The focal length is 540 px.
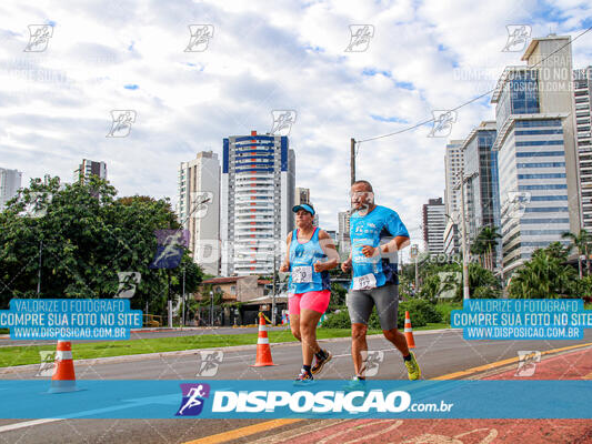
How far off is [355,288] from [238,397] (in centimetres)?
145

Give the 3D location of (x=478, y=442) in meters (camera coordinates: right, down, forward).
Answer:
(0.99, 1.20, 2.92)

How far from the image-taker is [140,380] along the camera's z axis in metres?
6.53

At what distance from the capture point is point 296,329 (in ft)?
19.1

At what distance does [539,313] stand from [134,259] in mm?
20540

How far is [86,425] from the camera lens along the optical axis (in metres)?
3.83

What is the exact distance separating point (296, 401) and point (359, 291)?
121 centimetres

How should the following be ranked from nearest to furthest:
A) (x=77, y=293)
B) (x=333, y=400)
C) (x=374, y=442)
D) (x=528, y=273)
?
(x=374, y=442) → (x=333, y=400) → (x=77, y=293) → (x=528, y=273)

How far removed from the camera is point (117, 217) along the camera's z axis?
30.9 metres

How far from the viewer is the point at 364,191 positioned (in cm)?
519

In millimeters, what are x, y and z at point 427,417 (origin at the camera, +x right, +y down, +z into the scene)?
(861, 1289, 3524)

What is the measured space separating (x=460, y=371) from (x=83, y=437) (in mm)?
4494

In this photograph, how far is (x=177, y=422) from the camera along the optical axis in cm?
379

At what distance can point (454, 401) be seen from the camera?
4042 millimetres

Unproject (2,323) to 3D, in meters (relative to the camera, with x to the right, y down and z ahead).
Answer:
(-14.40, 4.99, 26.36)

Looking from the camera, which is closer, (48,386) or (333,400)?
(333,400)

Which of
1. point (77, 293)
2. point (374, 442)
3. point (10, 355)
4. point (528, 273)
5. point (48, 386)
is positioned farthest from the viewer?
point (528, 273)

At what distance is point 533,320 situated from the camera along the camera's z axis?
21.8 meters

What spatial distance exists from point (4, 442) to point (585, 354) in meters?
7.66

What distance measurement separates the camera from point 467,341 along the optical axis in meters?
13.3

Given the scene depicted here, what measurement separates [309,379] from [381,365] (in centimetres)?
235

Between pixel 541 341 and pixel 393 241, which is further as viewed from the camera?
pixel 541 341

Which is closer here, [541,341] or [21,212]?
[541,341]
